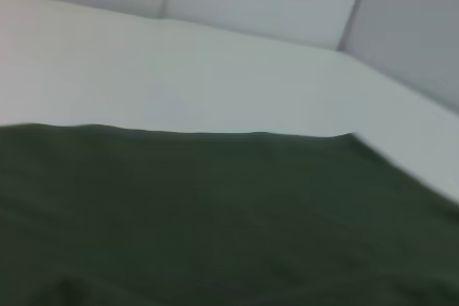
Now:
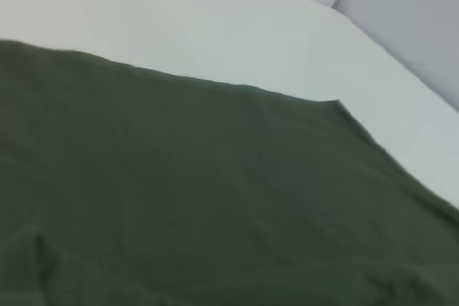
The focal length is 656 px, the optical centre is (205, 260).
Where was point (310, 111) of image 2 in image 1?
[325, 146]
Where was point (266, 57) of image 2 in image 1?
[275, 103]
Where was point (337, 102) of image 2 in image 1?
[351, 134]
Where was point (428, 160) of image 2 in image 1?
[452, 175]
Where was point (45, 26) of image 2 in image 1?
[61, 107]
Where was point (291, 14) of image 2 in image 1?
[296, 60]
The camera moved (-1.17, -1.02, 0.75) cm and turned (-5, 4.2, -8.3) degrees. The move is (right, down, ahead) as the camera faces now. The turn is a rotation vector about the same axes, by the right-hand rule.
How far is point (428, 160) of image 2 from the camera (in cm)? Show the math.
Same point in image 1: (452, 175)
Lens distortion: small
Corrected for the turn = (452, 175) rotated by (5, -4.2, 8.3) degrees = (415, 152)
Disparity in x = 415 - 428 = -13 px
Pixels from centre = 415 - 205 = 210 px
Depth = (focal length × move right - pixels from centre × move ahead) / disparity = (656 × (-1.17) - 210 × 0.75) / (-13) = (-767.52 - 157.5) / (-13) = -925.02 / (-13) = 71.2 cm
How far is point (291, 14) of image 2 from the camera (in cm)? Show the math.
Same point in image 1: (296, 60)
Lens distortion: small
Corrected for the turn = (296, 60) rotated by (5, -4.2, 8.3) degrees = (282, 10)
Disparity in x = 282 - 291 = -9 px, too small to triangulate
Depth ≈ 98.8 cm
